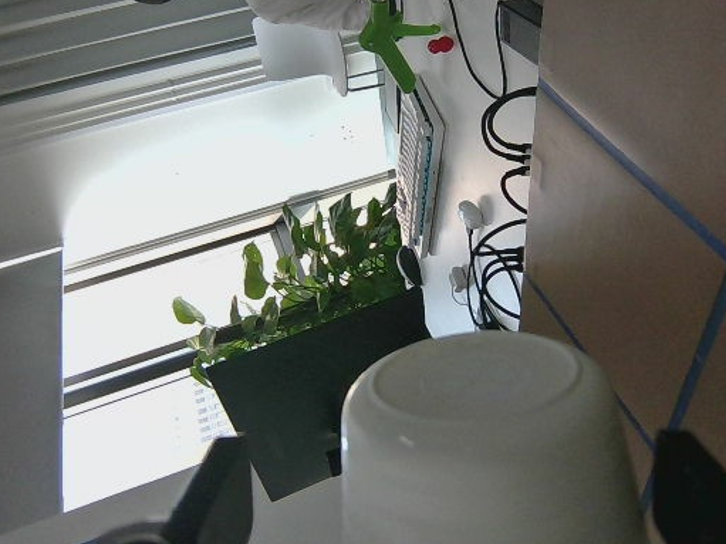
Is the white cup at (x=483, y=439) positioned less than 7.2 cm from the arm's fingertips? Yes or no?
yes
